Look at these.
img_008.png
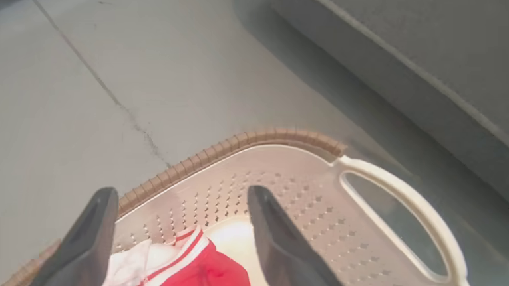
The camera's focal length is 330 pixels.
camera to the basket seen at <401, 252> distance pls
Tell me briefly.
That's 23.5 cm.
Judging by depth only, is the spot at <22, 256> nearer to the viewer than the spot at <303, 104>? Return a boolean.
True
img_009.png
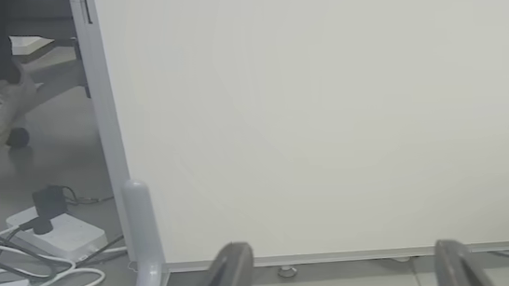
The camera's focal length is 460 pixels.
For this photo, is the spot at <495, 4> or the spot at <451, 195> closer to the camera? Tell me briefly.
The spot at <495, 4>, I think.
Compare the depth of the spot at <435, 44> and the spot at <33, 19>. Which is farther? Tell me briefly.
the spot at <33, 19>
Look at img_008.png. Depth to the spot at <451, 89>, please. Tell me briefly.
It's 33.4 cm away.
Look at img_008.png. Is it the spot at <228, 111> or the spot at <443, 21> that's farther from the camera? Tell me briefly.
My answer is the spot at <228, 111>.
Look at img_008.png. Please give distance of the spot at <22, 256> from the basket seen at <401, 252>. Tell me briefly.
approx 36.8 cm
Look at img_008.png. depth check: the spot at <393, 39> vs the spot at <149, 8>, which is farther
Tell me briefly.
The spot at <149, 8>, by depth.
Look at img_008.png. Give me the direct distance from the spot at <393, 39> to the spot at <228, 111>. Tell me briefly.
roughly 21.2 cm
